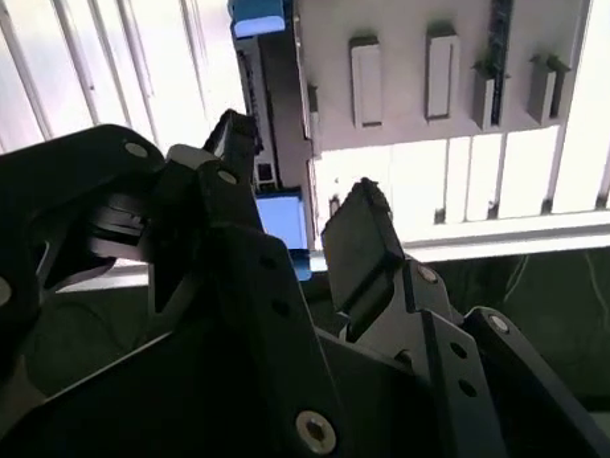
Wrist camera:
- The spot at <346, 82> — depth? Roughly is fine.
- The spot at <346, 82> has a depth from the camera of 336 mm.
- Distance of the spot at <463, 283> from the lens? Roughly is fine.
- The depth of the spot at <463, 283> is 1531 mm.
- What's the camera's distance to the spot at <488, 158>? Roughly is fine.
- The distance between the lens and the spot at <488, 158> is 385 mm.
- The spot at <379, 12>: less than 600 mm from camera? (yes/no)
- yes
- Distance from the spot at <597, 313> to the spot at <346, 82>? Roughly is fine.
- The actual distance between the spot at <346, 82> and the spot at <597, 313> is close to 1560 mm.
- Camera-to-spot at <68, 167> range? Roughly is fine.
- From where the picture was taken, the spot at <68, 167> is about 88 mm away.
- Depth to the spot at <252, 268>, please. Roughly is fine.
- From the lens, the spot at <252, 268> is about 85 mm away.
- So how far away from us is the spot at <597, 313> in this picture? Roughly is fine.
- In this image, the depth of the spot at <597, 313> is roughly 1613 mm.
